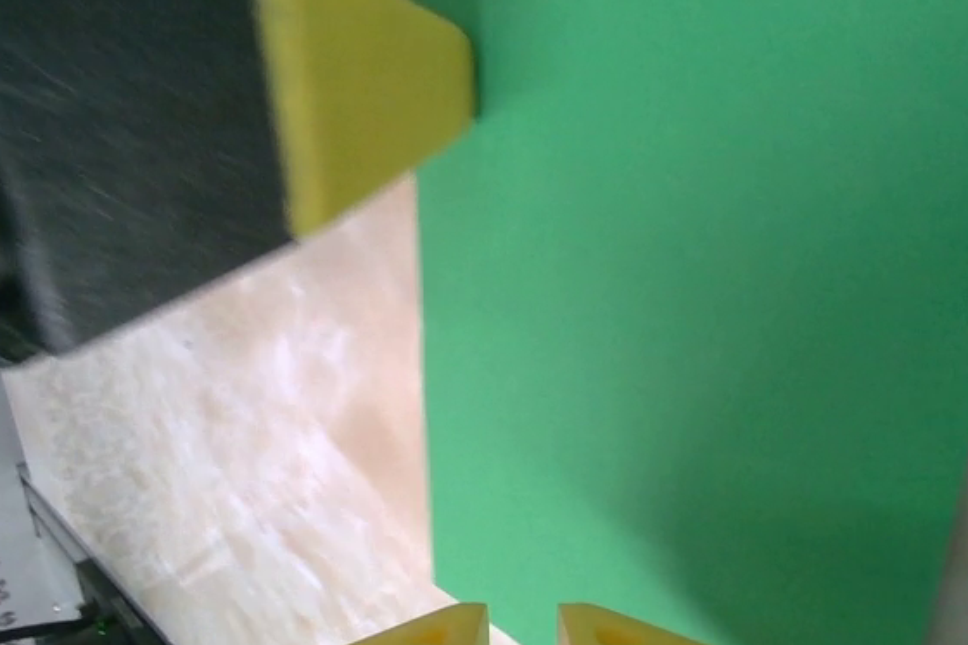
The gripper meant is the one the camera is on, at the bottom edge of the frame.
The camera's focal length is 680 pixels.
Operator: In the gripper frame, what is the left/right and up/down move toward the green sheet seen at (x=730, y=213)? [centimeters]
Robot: right by 2.6; up by 5.4
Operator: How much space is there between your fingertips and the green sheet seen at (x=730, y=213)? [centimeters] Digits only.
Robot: 6.2
